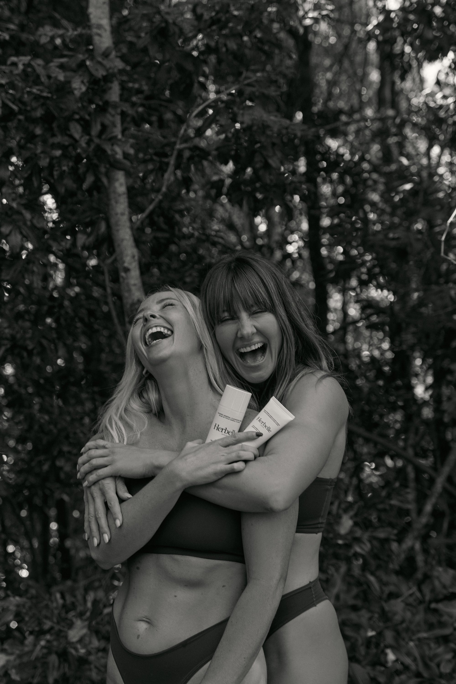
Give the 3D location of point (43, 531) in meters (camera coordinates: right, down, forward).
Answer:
(-1.43, 1.47, 4.98)

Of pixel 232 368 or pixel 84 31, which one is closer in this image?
pixel 232 368

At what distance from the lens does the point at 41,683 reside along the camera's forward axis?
2848 millimetres

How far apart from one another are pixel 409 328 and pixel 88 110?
2.24 m

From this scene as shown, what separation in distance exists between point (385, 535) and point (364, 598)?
0.51 metres

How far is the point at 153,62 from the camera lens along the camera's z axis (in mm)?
3059

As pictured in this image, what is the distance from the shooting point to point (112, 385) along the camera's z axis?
3.17m

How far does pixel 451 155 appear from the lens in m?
4.02

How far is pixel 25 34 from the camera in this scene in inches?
120

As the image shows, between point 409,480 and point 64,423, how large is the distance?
7.26ft

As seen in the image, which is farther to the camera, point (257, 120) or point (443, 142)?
point (443, 142)

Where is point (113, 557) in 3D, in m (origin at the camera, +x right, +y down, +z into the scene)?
(-0.32, 0.60, 1.78)

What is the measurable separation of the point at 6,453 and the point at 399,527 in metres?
2.13

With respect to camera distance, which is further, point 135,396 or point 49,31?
point 49,31

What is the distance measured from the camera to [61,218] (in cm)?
279

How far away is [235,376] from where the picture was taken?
2084 mm

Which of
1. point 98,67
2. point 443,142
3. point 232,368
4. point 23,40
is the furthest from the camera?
point 443,142

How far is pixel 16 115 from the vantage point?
2492 mm

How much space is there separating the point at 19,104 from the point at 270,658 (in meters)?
2.11

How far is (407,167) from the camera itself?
3.78 meters

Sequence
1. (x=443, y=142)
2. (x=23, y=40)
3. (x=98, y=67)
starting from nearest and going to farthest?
(x=98, y=67) → (x=23, y=40) → (x=443, y=142)

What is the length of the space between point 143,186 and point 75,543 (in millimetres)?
3212

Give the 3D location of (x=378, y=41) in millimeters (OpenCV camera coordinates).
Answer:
(840, -1675, 3584)
